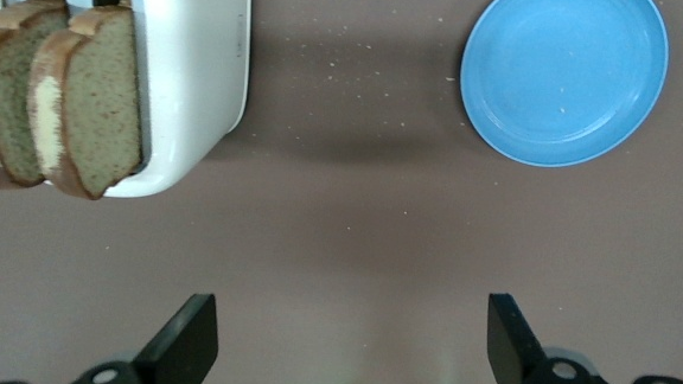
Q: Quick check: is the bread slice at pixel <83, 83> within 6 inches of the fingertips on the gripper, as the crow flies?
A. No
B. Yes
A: A
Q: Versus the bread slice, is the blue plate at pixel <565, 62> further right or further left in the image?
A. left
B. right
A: B
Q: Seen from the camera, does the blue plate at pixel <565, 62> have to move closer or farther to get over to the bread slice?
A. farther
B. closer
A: B
